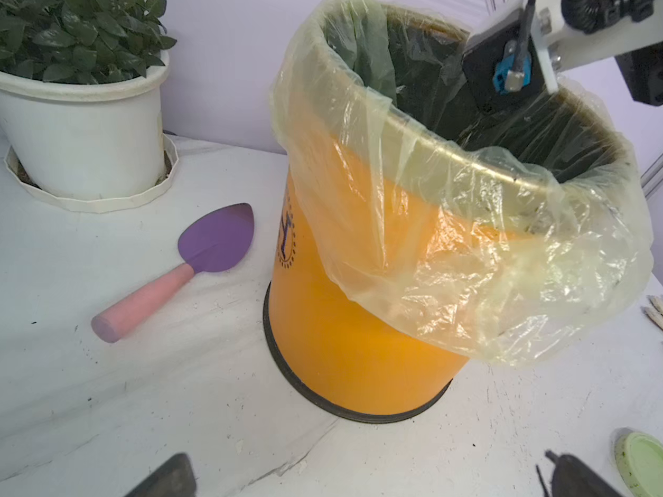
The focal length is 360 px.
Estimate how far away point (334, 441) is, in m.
0.325
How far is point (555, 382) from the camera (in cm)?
45.2
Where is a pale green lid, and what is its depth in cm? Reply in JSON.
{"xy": [653, 474], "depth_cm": 40.4}
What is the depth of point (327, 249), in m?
0.204
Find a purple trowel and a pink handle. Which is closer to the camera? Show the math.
Purple trowel: at (213, 245), depth ~ 40.8 cm
Pink handle: at (118, 320), depth ~ 29.7 cm
Depths: 29.7 < 40.8
Closer to the camera: pink handle
